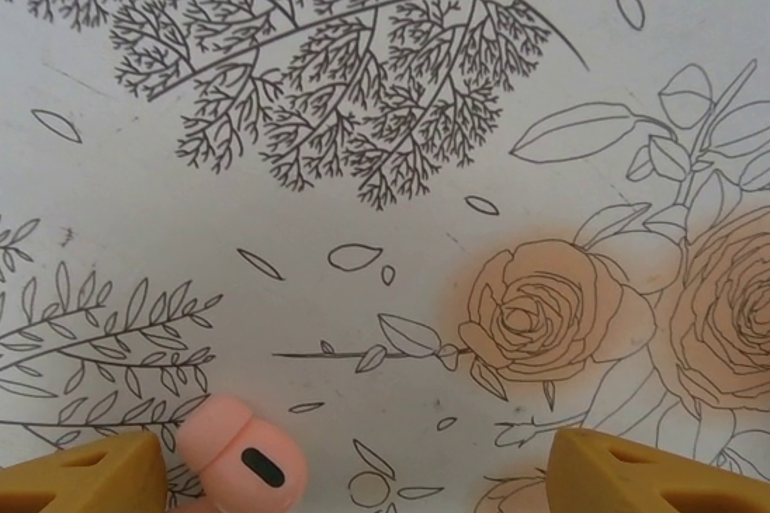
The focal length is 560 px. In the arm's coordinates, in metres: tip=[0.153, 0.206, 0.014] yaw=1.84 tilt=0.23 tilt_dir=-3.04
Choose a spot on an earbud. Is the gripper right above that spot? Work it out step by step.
Earbud: pixel (242, 461)
Going straight down, the gripper lands at: (356, 443)
Offset right in the image ≈ -0.019 m
Offset up in the image ≈ 0.003 m
Image right, in the arm's axes = (cos(yaw), sin(yaw)) = (cos(1.84), sin(1.84)) = (-0.266, 0.964)
Image up, in the arm's axes = (-sin(yaw), cos(yaw)) = (-0.964, -0.266)
Move = offset right × image right + offset up × image up = -0.019 × (-0.266, 0.964) + 0.003 × (-0.964, -0.266) = (0.002, -0.019) m
New position = tip + move = (0.153, 0.206) + (0.002, -0.019) = (0.155, 0.187) m
Distance to move = √(0.002² + (-0.019)²) = 0.019 m
Lined up (within 0.02 m)? 0.019 < 0.02, so yes
